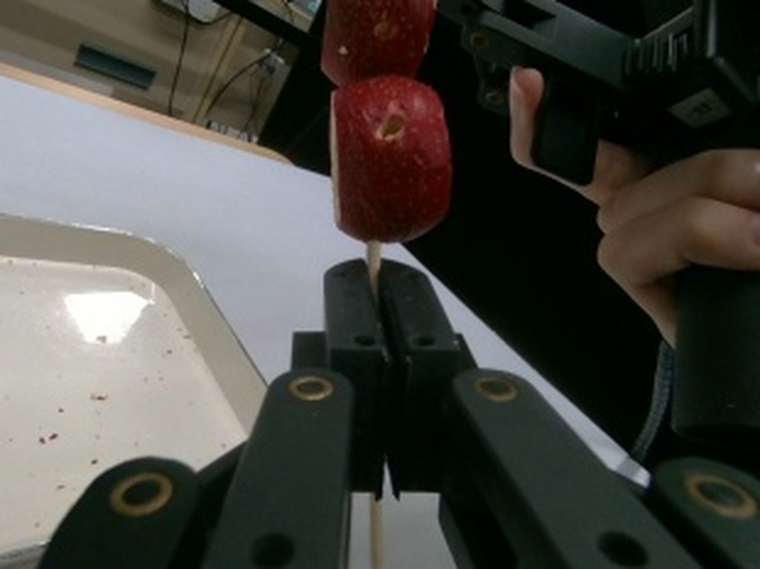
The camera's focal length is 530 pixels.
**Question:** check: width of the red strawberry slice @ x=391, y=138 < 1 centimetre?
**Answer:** No.

